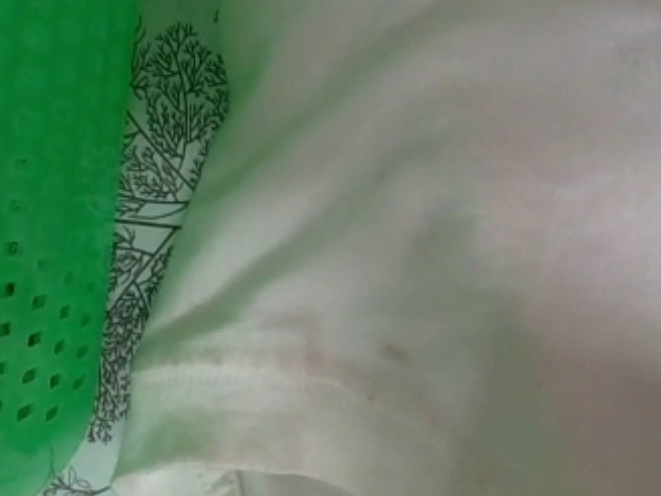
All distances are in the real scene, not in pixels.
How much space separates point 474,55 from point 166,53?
76 mm

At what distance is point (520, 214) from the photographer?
168 mm

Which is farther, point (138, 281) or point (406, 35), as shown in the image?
point (138, 281)

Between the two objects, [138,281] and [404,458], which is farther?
[138,281]

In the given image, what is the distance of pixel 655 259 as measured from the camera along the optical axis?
15.9 cm

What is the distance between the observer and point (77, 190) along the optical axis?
0.543ft

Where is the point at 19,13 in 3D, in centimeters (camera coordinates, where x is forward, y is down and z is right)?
(13.1, -3.8, -5.1)

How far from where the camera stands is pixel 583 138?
0.164m

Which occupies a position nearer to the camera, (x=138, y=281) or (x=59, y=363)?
(x=59, y=363)

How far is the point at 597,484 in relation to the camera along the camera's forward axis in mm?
164

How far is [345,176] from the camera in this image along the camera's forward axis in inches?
6.92

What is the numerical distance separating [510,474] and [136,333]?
9.7cm

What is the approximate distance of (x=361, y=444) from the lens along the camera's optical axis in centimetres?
17.5

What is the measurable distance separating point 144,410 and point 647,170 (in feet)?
0.407

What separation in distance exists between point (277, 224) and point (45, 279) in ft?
0.164

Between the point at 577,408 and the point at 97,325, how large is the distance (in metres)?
0.111

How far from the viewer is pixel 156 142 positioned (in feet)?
0.644

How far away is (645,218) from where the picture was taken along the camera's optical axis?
16.0cm

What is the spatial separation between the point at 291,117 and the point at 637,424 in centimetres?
10.1

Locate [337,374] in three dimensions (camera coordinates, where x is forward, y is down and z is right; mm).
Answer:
(177, 28, 2)

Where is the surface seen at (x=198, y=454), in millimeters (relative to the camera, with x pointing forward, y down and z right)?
(177, 46, -29)
